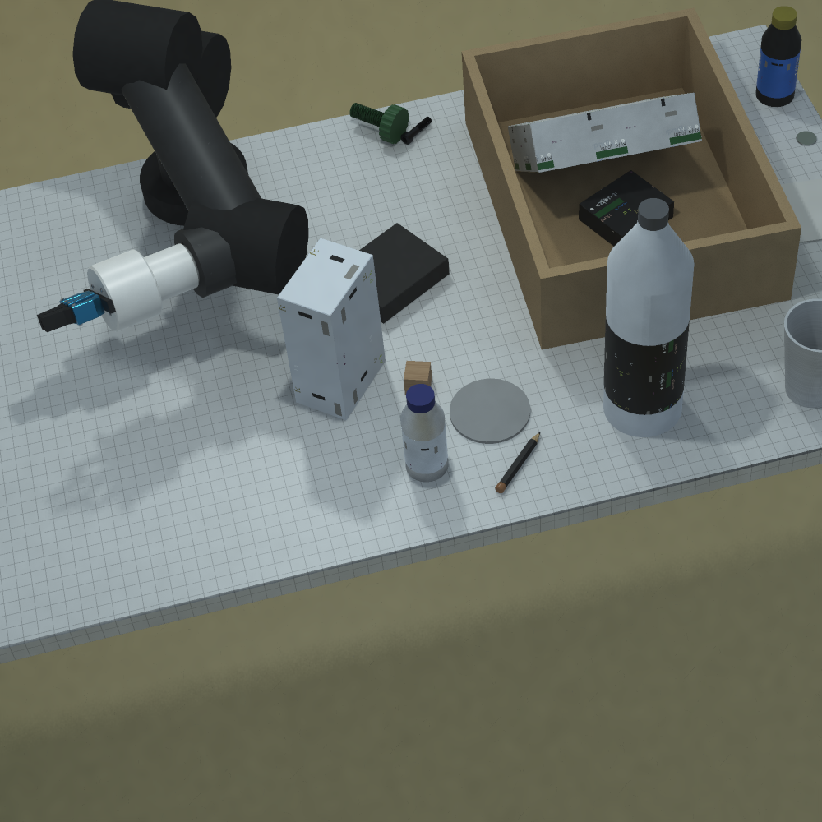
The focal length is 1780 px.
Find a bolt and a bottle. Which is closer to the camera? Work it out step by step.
Bolt: at (415, 131), depth ≈ 229.2 cm
Bottle: at (424, 435), depth ≈ 188.9 cm
Compare the depths: 188.9 < 229.2
Answer: bottle
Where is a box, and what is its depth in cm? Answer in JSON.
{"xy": [404, 269], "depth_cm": 211.8}
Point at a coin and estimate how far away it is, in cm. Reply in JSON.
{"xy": [806, 138], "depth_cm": 224.9}
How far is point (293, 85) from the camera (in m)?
3.583
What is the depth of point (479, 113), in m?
2.173
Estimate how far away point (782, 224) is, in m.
1.996
